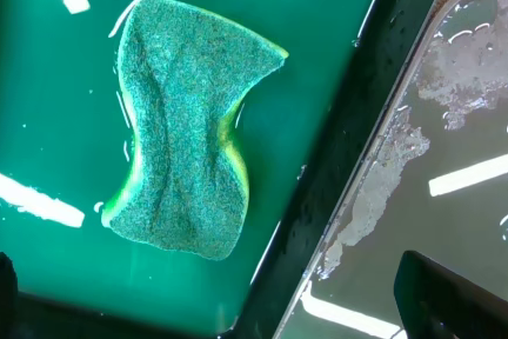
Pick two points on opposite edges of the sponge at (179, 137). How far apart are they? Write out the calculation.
True size ≈ 10.9 cm
Opposite edges: (152, 243), (212, 13)
Size in pixels = √((212 − 152)² + (243 − 13)²) = 238 px
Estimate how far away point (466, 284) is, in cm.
7.4
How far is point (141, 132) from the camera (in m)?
0.167
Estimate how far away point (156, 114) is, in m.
0.164
